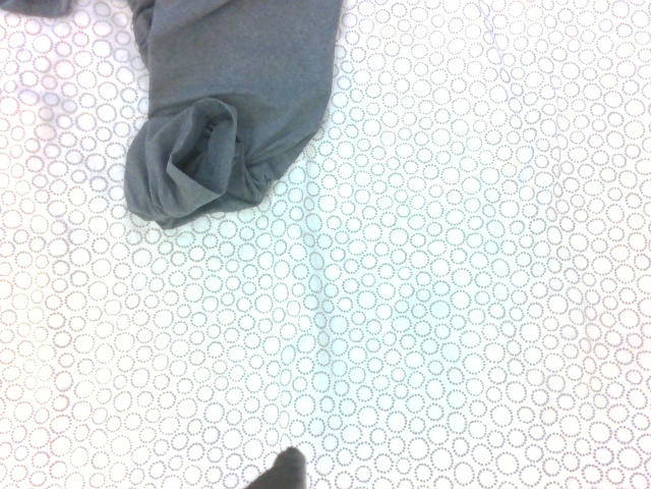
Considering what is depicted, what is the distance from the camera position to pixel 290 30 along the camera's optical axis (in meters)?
0.367

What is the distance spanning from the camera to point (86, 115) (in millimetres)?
378

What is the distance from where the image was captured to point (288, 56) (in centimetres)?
36.6

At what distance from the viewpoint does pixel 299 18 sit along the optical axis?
0.368 m

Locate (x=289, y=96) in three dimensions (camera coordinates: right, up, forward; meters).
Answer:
(-0.022, 0.084, 0.364)

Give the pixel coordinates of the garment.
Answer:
(228, 127)

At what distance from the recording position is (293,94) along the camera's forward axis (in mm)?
364

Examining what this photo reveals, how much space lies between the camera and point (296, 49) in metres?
0.367

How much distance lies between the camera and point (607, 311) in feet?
1.215

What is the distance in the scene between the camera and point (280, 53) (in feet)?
1.199
